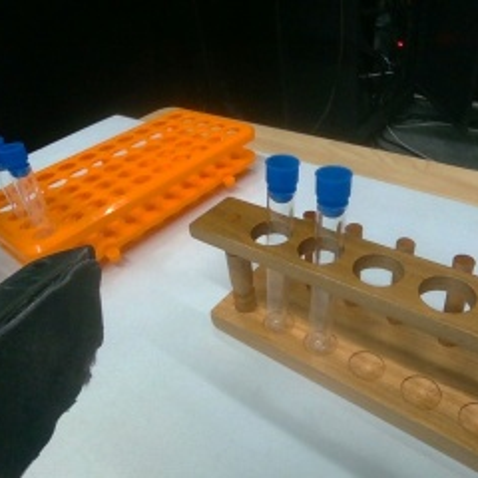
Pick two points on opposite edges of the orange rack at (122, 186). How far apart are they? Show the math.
Real size ≈ 23.5 cm
Edge pixels: (7, 248), (251, 135)
Size in pixels = sqrt((251 - 7)^2 + (248 - 135)^2) = 269 px
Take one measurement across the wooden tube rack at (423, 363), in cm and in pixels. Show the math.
Real size ≈ 9.3 cm
Edge pixels: (377, 415), (464, 256)
Size in pixels = sqrt((464 - 377)^2 + (415 - 256)^2) = 181 px
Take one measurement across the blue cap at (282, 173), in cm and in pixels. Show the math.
Real size ≈ 2.2 cm
Edge pixels: (282, 156), (282, 202)
Size in pixels = 202 - 156 = 46 px
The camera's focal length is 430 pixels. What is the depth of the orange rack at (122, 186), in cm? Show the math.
Depth = focal length * real size / size in pixels = 430 * 23.5 / 269 = 37.6 cm
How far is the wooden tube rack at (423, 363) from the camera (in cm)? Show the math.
Depth = focal length * real size / size in pixels = 430 * 9.3 / 181 = 22.1 cm
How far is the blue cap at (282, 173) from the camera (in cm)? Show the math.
Depth = focal length * real size / size in pixels = 430 * 2.2 / 46 = 20.6 cm
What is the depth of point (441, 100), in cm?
175.8
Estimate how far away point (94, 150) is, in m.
0.43
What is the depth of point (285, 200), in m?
0.21
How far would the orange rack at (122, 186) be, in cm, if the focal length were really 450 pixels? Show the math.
Depth = focal length * real size / size in pixels = 450 * 23.5 / 269 = 39.3 cm
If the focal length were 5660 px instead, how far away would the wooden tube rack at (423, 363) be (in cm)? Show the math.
Depth = focal length * real size / size in pixels = 5660 * 9.3 / 181 = 290.8 cm
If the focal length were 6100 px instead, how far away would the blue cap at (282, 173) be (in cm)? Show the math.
Depth = focal length * real size / size in pixels = 6100 * 2.2 / 46 = 291.7 cm
